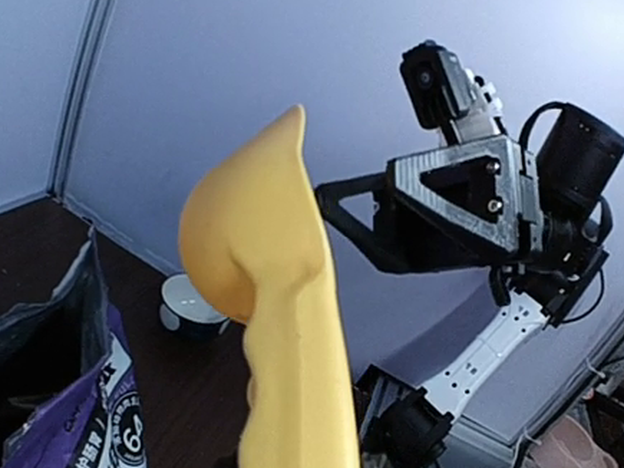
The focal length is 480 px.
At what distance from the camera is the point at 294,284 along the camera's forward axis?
0.392 feet

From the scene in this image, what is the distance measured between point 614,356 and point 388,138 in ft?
1.622

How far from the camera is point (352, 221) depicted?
284 mm

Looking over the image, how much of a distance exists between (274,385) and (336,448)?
0.019 m

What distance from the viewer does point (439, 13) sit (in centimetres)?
60.2

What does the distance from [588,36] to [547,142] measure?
36.9 cm

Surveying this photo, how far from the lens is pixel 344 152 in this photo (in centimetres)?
70.9

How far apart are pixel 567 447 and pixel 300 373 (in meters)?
0.876

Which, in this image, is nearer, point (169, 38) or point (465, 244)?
point (465, 244)

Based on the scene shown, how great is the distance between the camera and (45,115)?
0.773 metres

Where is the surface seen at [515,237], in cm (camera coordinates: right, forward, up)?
(11.0, 24.5, -0.2)

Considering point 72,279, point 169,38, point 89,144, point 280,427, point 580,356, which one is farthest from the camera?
point 89,144

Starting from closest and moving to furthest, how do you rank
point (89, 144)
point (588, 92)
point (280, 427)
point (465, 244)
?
1. point (280, 427)
2. point (465, 244)
3. point (588, 92)
4. point (89, 144)

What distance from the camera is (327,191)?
277 millimetres

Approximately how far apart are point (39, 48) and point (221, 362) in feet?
1.953

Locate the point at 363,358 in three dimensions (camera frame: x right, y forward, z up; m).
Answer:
(0.090, 0.817, -0.215)

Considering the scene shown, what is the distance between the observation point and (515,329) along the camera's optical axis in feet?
1.853

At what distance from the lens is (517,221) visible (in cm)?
24.7

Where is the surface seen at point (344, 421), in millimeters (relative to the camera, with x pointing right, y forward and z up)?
(7, 92, -37)

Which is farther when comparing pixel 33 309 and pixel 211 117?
pixel 211 117

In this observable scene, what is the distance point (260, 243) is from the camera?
132 millimetres

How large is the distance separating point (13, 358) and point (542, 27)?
68.4 cm

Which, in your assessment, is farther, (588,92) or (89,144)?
(89,144)
